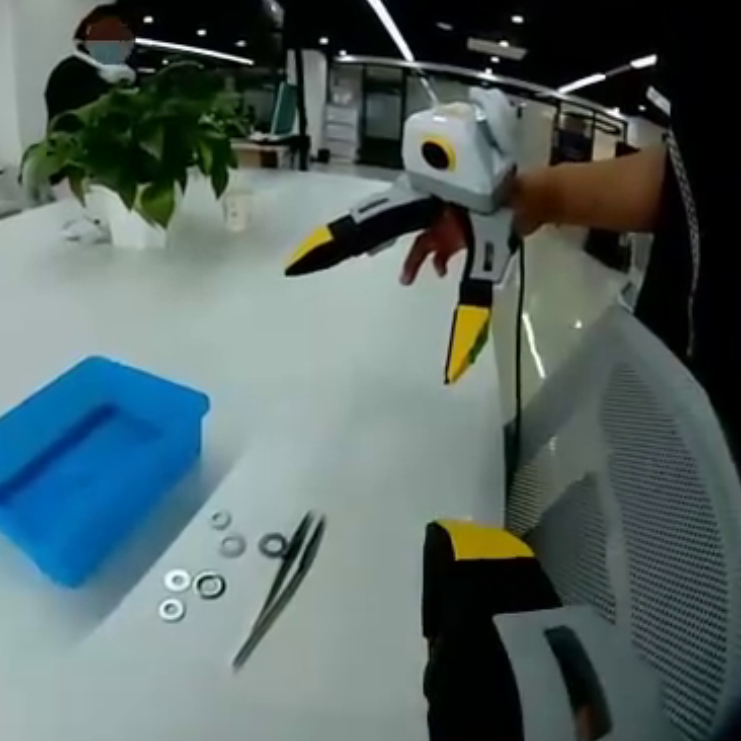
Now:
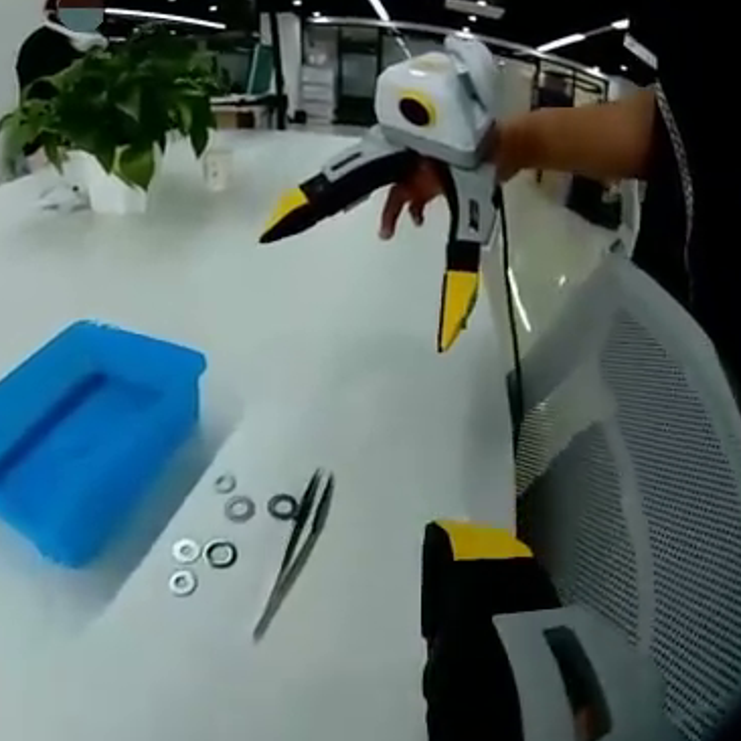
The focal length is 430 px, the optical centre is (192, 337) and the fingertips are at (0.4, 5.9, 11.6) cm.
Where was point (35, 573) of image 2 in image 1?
[35, 589]
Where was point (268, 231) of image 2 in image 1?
[291, 266]
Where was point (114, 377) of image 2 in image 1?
[122, 411]
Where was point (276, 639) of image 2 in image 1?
[258, 668]
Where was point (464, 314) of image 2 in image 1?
[473, 348]
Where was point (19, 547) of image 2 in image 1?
[21, 564]
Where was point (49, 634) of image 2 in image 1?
[44, 647]
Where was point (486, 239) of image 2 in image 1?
[500, 278]
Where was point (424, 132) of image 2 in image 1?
[444, 176]
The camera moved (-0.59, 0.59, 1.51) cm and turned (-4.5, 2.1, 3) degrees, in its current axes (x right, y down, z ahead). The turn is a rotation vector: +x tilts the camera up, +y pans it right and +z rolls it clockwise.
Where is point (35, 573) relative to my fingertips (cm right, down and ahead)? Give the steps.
Match in image 1: (35, 589)
Lens distortion: too large to triangulate
Estimated depth ≈ 21.3 cm
Right of the camera ≈ -9.2 cm
Down from the camera ≈ 13.9 cm
Offset = (right, down, depth) − fingertips = (-9.2, 13.9, 21.3) − (0.4, 5.9, 11.6) = (-9.6, 8.0, 9.7) cm
Between the fingers? no
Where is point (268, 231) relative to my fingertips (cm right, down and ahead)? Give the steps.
Match in image 1: (291, 266)
Lens distortion: too large to triangulate
Estimated depth ≈ 30.7 cm
Right of the camera ≈ 5.6 cm
Down from the camera ≈ -7.8 cm
Offset = (right, down, depth) − fingertips = (5.6, -7.8, 30.7) − (0.4, 5.9, 11.6) = (5.2, -13.7, 19.1) cm
Between the fingers? no
